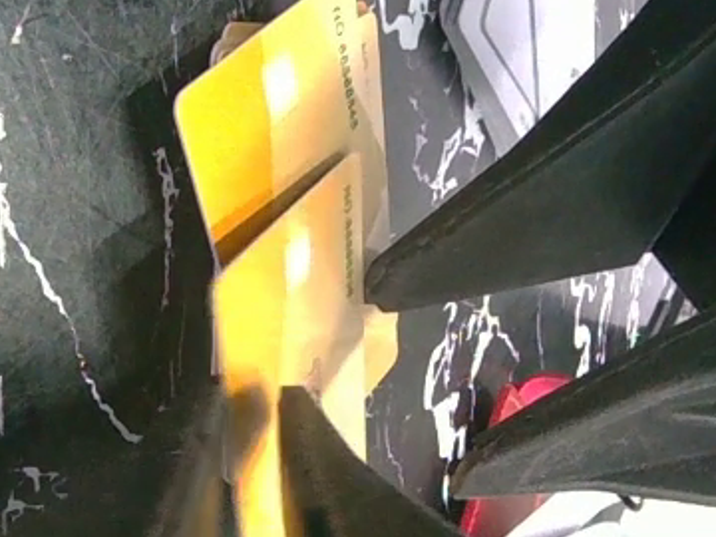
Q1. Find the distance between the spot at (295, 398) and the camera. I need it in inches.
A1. roughly 5.1 inches

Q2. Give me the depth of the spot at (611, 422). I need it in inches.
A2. roughly 5.9 inches

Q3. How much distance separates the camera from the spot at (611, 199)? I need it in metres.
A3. roughly 0.190 metres

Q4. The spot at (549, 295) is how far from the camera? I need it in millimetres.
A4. roughly 360 millimetres

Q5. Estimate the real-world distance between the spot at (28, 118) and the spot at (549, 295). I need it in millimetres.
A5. roughly 278 millimetres

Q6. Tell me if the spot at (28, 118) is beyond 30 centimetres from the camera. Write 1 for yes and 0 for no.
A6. 0

